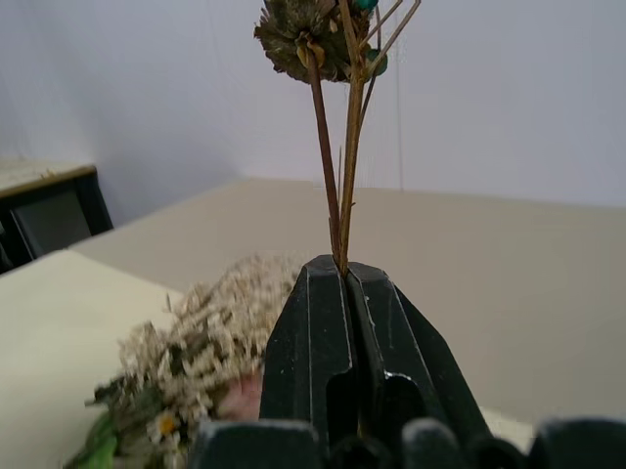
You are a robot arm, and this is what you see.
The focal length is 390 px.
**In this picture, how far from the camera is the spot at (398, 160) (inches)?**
25.7 inches

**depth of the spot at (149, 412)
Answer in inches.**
9.3 inches

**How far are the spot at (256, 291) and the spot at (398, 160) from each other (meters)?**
0.437 meters

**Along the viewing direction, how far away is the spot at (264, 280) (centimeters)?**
31.5 centimeters

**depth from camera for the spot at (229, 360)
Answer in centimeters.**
25.1 centimeters

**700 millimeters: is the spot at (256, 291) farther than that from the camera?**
no

